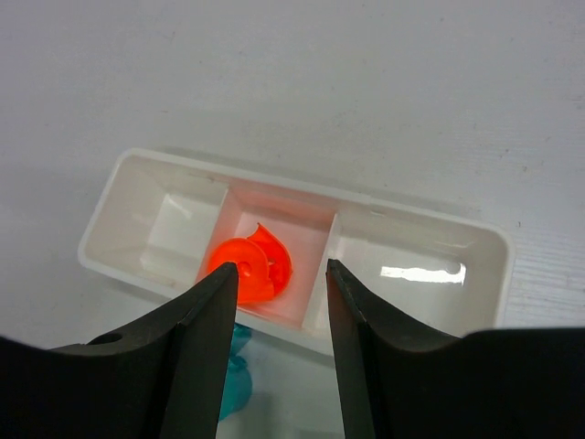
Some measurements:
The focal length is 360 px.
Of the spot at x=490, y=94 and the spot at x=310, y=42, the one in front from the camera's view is the spot at x=490, y=94.
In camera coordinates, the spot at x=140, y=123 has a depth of three hundred sixty-nine millimetres.
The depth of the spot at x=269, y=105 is three hundred thirty-eight millimetres.
